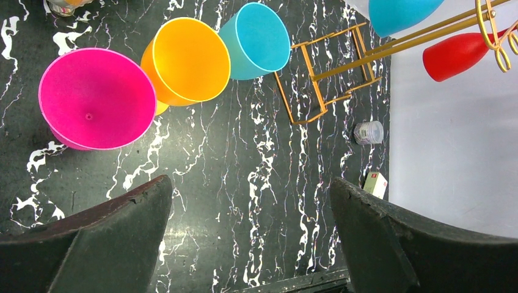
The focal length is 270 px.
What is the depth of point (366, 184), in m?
0.725
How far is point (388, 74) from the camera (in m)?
0.849
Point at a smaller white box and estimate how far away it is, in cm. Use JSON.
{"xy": [374, 186], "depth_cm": 70.3}
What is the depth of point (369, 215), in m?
0.098
